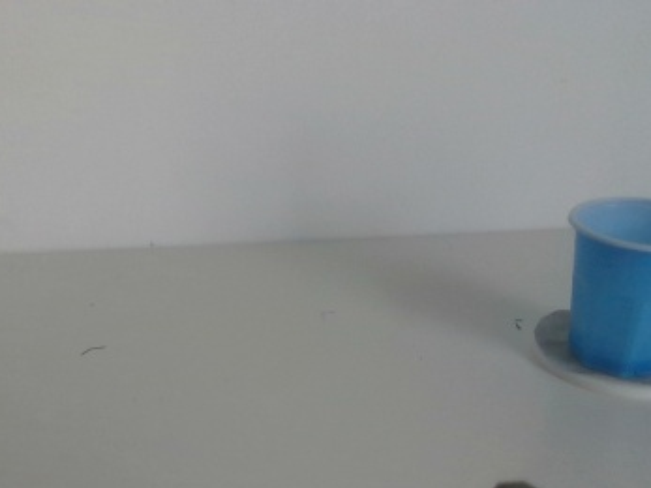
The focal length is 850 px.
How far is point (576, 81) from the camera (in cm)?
59.7
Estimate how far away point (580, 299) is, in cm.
46.2
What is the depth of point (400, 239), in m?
0.67
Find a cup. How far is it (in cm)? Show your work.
Location: (646, 241)
Opposite edges: (647, 199), (647, 376)
Size in the image = 376 - 199 = 177 px
Physical size ≈ 9.4 cm
Distance from the camera = focal length * physical size / size in the image = 850 * 9.4 / 177 = 45.1 cm
